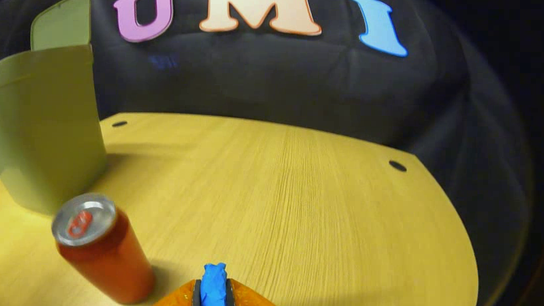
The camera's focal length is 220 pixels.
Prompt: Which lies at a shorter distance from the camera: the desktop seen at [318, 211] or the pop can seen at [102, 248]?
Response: The pop can

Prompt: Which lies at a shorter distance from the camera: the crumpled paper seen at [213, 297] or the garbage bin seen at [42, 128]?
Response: The crumpled paper

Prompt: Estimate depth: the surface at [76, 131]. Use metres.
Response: ~0.245 metres

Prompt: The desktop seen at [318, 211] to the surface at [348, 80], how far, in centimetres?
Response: ~52.7 centimetres

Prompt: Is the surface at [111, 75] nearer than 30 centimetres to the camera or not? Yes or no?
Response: No

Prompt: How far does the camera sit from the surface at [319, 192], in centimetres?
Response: ~37.6 centimetres

